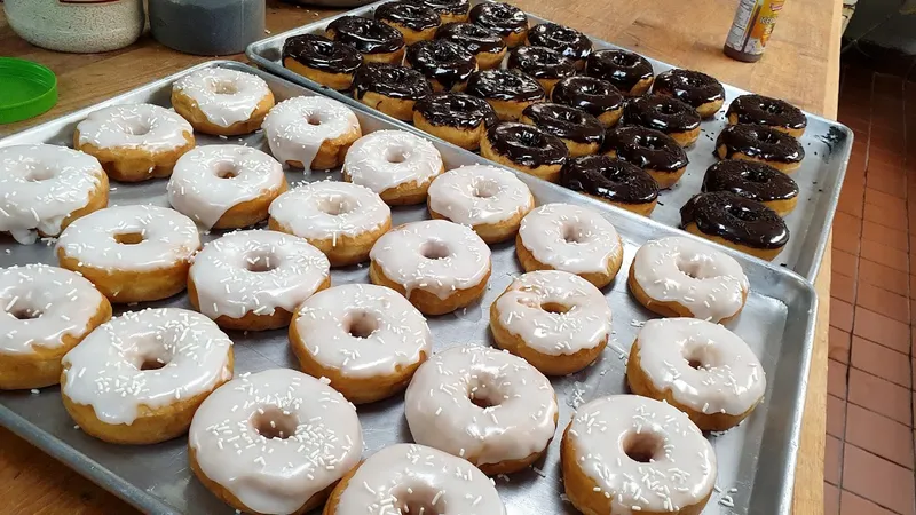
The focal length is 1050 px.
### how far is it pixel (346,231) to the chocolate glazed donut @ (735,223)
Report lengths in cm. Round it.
28 centimeters

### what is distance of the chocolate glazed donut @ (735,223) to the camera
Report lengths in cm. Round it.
76 centimeters

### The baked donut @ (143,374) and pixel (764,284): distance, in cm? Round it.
41 centimeters

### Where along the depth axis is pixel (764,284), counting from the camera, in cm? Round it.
72 centimeters

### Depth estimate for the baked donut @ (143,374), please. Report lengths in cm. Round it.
56 centimeters

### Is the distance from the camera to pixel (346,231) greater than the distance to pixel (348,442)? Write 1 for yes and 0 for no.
1

